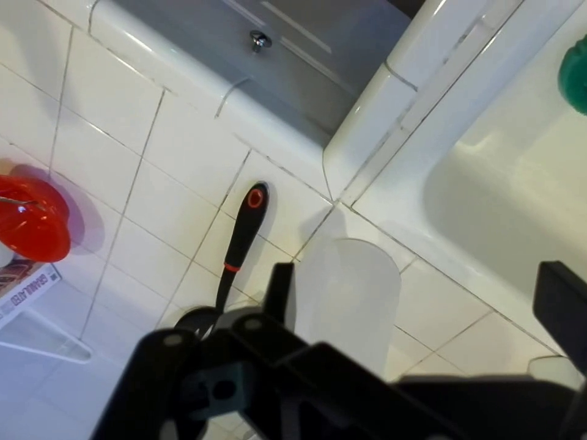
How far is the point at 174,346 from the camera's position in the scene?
10.7 cm

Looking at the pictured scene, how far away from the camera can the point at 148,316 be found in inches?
30.25

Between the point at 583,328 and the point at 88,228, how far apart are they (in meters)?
0.69

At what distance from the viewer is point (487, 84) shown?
1.247 ft

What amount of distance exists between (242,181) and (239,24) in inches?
8.92

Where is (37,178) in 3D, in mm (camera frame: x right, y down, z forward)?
(-357, -58, 666)

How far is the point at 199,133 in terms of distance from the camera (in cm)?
52.1

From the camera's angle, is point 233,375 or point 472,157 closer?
point 233,375

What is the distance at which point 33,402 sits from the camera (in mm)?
803

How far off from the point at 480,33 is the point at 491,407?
13.97 inches

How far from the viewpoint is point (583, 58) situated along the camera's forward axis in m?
0.47

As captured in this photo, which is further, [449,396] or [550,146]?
[550,146]

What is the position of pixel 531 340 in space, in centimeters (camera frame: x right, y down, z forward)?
(28.6, 14.5, 51.6)

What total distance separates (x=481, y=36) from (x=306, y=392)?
0.36m

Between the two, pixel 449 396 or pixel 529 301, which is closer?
pixel 449 396

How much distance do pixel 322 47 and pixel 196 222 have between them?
0.34 meters

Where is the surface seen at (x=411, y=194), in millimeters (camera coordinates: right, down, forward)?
(126, -27, 470)

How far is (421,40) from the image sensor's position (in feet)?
1.24

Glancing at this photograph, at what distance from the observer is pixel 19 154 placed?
0.65 m

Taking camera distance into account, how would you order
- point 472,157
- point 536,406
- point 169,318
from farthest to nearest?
1. point 169,318
2. point 472,157
3. point 536,406

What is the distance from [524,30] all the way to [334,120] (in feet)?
0.83

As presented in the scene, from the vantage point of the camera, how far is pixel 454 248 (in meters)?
0.49

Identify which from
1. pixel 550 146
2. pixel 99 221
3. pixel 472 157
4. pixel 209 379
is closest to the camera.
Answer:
pixel 209 379
